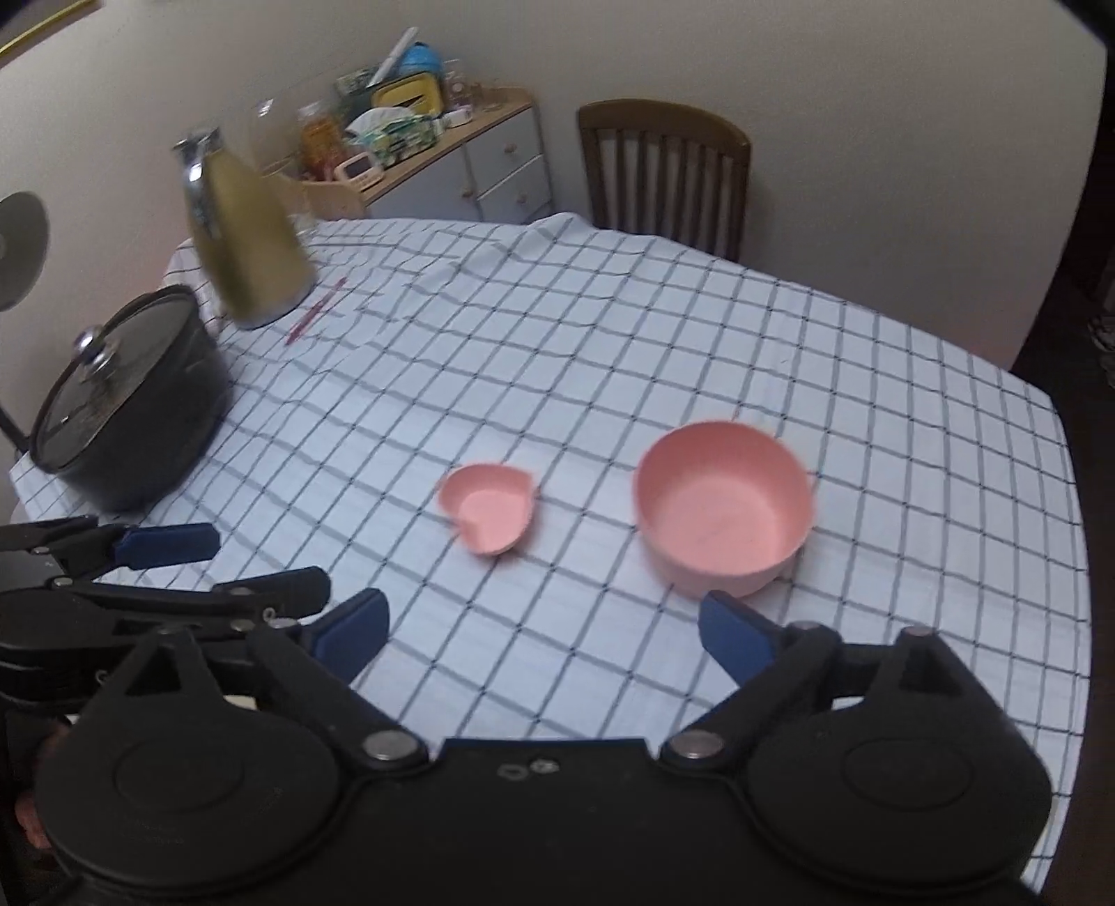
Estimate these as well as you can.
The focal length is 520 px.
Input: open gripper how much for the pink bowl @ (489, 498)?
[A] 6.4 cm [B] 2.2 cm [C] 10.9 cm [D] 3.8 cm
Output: A
